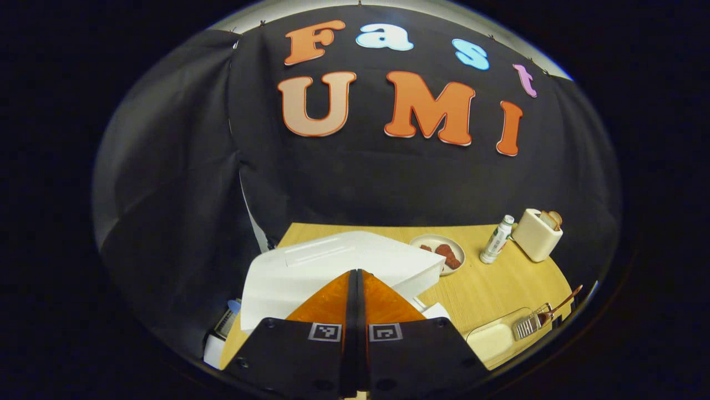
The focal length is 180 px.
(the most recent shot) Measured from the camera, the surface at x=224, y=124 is 23 in away.
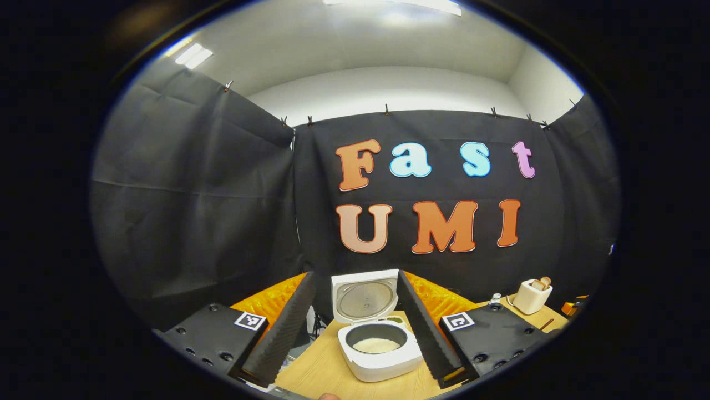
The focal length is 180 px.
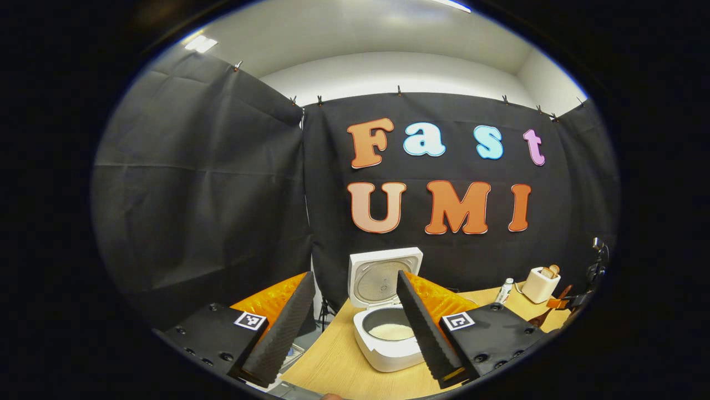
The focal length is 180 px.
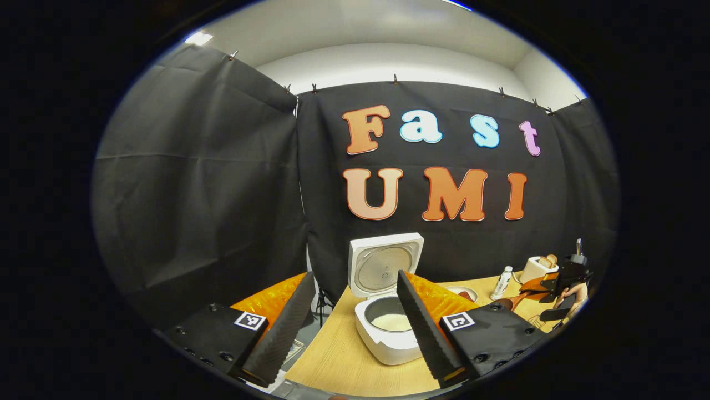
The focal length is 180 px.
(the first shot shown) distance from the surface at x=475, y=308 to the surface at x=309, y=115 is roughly 35 in
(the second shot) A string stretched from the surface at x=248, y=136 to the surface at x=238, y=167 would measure 8 in.
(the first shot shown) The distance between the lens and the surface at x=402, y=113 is 22 in.
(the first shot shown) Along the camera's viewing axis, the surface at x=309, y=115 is 24 in out.
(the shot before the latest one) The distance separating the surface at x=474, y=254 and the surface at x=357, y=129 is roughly 43 in.
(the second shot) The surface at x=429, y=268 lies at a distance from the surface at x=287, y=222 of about 35 in.
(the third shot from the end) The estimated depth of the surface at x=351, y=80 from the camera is 48 in.
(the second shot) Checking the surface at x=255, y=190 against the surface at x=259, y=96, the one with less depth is the surface at x=255, y=190.
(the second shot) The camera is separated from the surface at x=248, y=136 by 30 in.
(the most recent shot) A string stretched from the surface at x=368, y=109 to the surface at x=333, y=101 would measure 10 in.
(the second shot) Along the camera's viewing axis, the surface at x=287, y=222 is 41 in out.
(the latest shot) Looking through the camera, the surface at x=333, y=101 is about 39 in away.
